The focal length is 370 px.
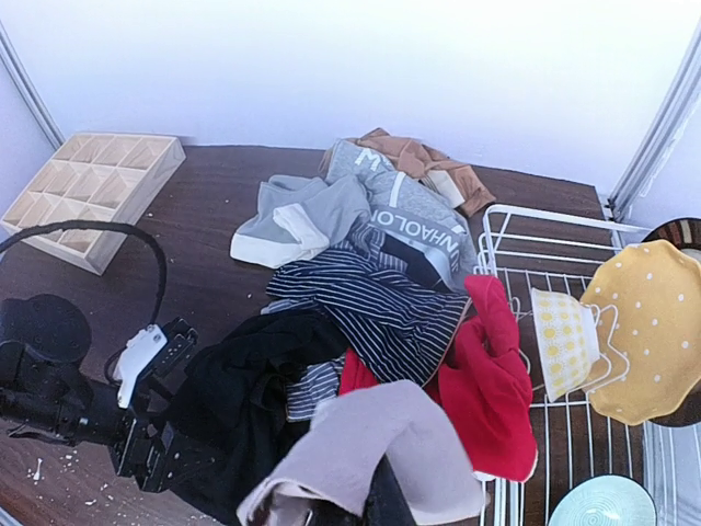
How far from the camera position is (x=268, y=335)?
36.0 centimetres

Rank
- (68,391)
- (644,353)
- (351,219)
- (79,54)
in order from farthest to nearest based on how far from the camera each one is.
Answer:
(79,54) → (351,219) → (644,353) → (68,391)

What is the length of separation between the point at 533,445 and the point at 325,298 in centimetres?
25.3

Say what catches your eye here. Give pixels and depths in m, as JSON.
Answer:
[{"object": "yellow dotted bowl", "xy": [646, 328], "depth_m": 0.305}, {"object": "cup", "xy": [563, 339], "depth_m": 0.288}, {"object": "pale pink-beige underwear", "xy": [374, 449], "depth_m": 0.081}]

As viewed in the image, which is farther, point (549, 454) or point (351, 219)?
point (351, 219)

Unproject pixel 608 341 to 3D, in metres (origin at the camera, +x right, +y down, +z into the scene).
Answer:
(0.278, 0.089, 0.337)

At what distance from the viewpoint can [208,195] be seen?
1.835ft

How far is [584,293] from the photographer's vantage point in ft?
1.312

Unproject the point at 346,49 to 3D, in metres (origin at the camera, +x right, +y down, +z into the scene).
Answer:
(-0.012, -0.291, 0.458)

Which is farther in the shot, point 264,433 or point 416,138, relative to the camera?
point 416,138

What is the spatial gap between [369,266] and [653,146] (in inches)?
18.93

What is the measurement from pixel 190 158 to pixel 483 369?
59.7cm

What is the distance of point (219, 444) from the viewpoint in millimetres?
309

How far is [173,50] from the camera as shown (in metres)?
0.482

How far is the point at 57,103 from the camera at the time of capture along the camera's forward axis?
579 mm

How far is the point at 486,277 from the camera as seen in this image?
12.54 inches

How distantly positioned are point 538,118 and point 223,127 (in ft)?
1.711

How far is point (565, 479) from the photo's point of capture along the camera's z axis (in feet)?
1.000
